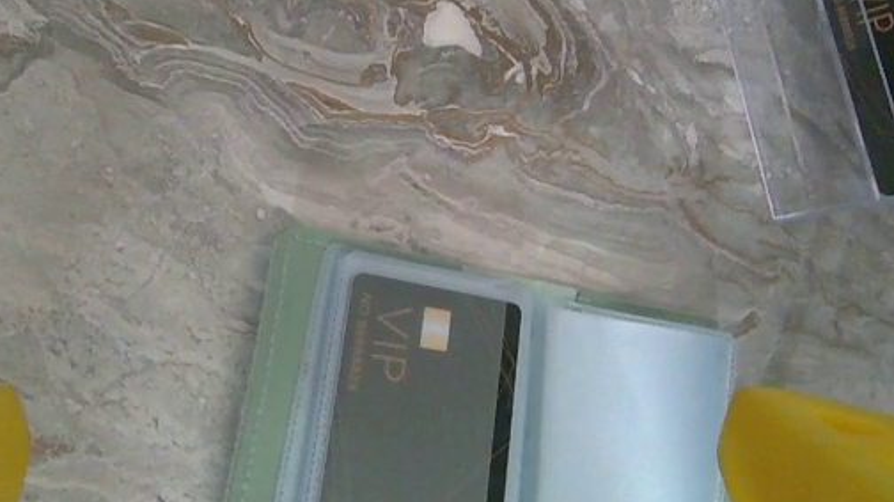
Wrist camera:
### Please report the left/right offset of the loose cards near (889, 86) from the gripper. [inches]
7.5 inches right, roughly.

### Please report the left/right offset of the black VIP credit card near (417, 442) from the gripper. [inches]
0.5 inches right, roughly.

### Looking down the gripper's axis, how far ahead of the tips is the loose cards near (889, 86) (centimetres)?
Looks like 17.4 centimetres.

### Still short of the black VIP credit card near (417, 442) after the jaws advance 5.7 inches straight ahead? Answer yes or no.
No.

